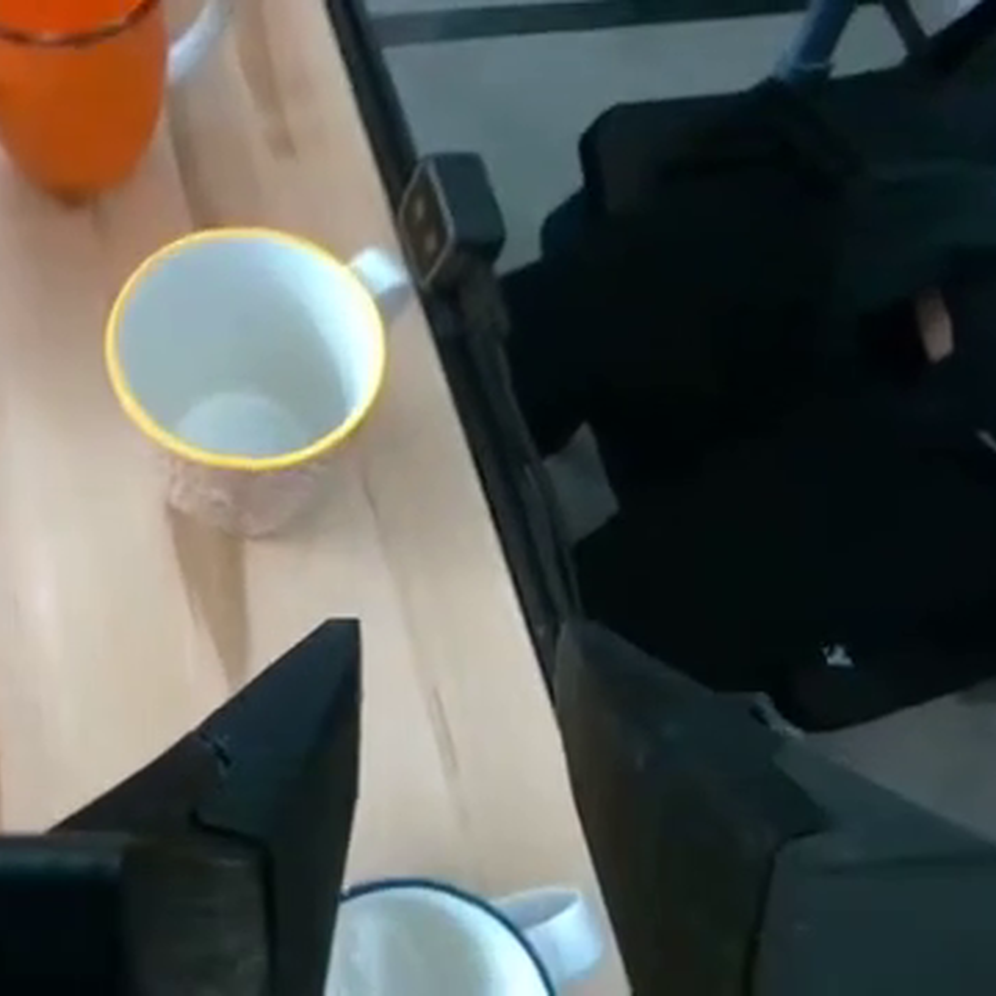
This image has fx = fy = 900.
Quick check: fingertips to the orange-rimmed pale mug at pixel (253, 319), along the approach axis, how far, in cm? I'd say 22.9 cm.
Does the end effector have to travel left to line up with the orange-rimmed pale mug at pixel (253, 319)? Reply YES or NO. YES
